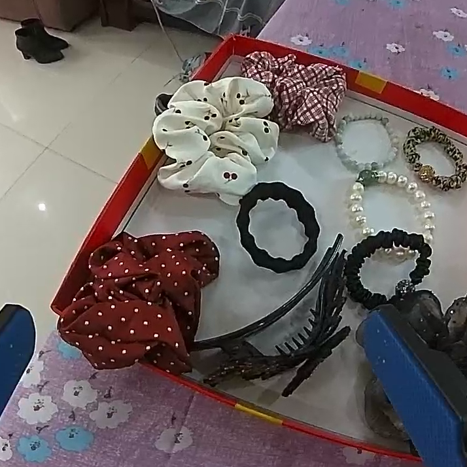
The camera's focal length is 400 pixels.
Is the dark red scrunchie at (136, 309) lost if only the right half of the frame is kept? yes
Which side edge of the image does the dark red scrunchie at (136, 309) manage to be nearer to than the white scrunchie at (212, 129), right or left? left
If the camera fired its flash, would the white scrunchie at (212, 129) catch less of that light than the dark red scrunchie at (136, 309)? yes
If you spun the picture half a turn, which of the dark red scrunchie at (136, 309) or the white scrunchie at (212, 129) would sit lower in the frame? the white scrunchie
